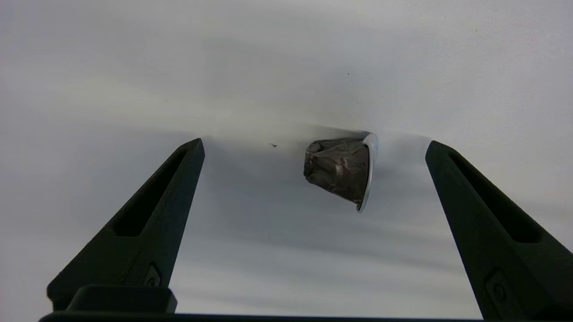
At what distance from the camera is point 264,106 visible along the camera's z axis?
117 millimetres

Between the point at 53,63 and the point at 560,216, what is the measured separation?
0.788 ft

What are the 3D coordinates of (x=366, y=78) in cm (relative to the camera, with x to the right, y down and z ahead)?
(3.1, -3.2, 11.1)

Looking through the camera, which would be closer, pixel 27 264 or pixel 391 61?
pixel 391 61

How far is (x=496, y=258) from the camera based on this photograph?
0.079m

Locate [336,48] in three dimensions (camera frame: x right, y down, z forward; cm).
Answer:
(1.8, -4.2, 10.5)

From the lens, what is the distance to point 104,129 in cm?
12.3

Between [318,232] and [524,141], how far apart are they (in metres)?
0.101

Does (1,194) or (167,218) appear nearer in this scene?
(167,218)

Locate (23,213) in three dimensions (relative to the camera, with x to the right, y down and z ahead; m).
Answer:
(-0.134, 0.025, 0.145)

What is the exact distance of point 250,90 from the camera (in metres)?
0.114

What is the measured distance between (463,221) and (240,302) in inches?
5.49

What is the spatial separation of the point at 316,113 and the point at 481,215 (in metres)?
0.067

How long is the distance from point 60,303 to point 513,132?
0.161m

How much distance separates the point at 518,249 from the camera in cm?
7.3

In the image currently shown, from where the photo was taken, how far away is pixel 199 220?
147 millimetres

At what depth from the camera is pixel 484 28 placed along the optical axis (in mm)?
100

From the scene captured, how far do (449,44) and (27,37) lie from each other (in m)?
0.154

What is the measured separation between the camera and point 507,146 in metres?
0.124

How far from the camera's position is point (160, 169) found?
10.1 cm

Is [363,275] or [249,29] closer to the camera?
[249,29]
